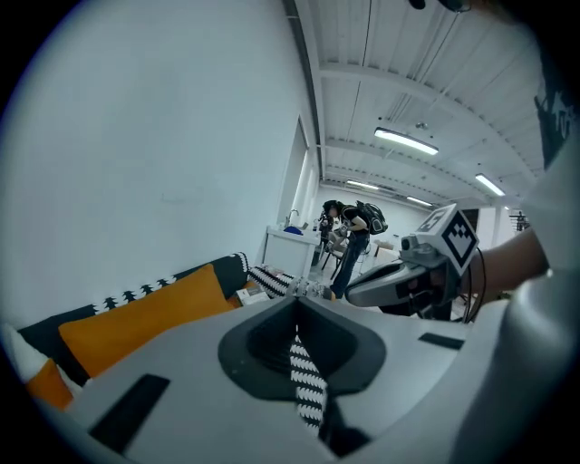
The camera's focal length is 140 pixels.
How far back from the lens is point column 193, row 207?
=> 482 mm
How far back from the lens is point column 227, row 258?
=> 725 mm
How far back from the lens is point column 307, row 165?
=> 3016 mm
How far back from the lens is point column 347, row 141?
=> 2734 mm
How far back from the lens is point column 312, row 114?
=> 1952 mm
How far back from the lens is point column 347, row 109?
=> 1746 mm
